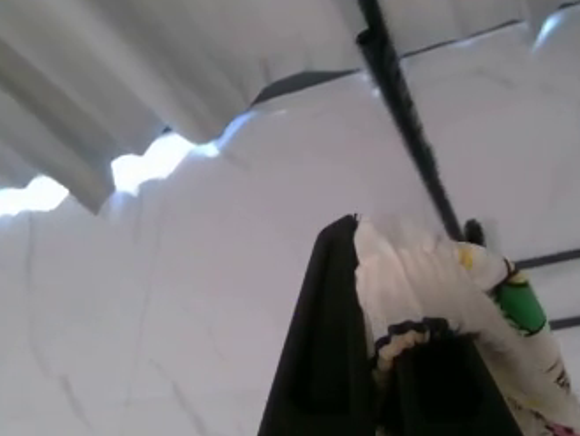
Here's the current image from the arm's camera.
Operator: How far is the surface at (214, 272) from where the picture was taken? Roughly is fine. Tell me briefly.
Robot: Somewhere near 5 ft.
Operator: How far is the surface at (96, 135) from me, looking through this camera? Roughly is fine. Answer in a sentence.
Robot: It's roughly 6 ft from the lens.
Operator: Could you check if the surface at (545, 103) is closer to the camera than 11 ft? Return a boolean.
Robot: true
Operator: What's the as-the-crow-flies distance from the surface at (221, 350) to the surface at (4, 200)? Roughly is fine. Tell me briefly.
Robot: ~4 ft
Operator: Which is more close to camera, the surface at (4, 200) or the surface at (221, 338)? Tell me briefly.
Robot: The surface at (221, 338), by the look of it.
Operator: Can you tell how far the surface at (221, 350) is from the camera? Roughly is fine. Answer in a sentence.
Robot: The depth is 5 ft.
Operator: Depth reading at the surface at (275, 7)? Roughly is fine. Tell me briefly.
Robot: About 5 ft.
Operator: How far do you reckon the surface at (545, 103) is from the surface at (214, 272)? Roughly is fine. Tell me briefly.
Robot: Looks like 3 ft.
